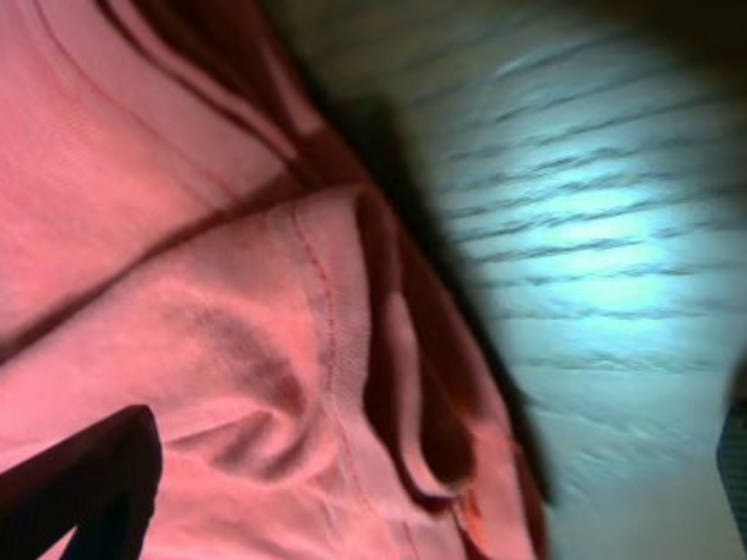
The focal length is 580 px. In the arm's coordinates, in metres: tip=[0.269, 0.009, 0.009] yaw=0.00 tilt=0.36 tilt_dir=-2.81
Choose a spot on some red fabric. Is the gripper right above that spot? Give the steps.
Red fabric: at (147, 251)
Spot straight below the gripper: (471, 364)
Gap right in the picture ≈ -0.070 m
Gap up in the picture ≈ 0.014 m
Picture right, in the arm's axes = (cos(yaw), sin(yaw)) = (cos(0.00), sin(0.00)) = (1.000, 0.000)
Picture up, in the arm's axes = (-sin(yaw), cos(yaw)) = (0.000, 1.000)
Move = gap right × picture right + gap up × picture up = -0.070 × (1.000, 0.000) + 0.014 × (0.000, 1.000) = (-0.070, 0.014) m
Target = tip + move = (0.269, 0.009) + (-0.070, 0.014) = (0.199, 0.023) m
Distance to move = √((-0.070)² + 0.014²) = 0.071 m
Lined up (within 0.02 m)? 0.071 ≥ 0.02, so no
